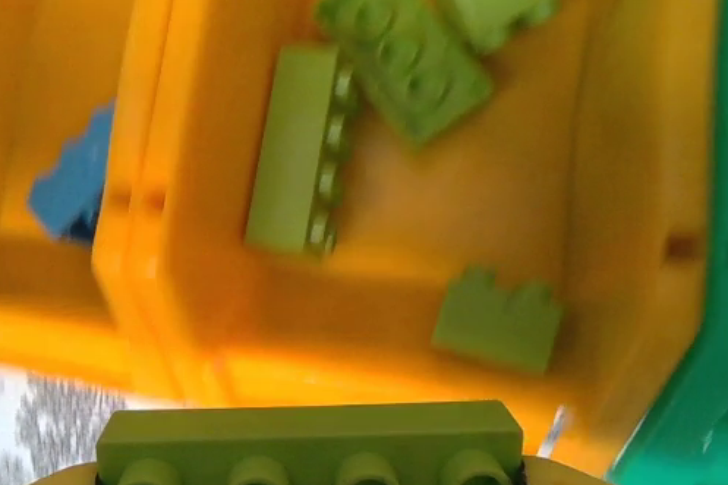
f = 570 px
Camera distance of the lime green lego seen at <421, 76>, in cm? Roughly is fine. About 19 centimeters
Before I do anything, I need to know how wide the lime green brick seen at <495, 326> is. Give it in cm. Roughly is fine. About 2 centimeters
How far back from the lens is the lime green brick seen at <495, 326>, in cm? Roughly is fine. About 16 centimeters
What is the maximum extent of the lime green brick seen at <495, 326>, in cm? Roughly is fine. About 3 centimeters
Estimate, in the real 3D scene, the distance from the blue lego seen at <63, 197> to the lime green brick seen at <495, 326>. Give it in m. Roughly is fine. About 0.15 meters
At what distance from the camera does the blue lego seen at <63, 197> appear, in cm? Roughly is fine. About 20 centimeters
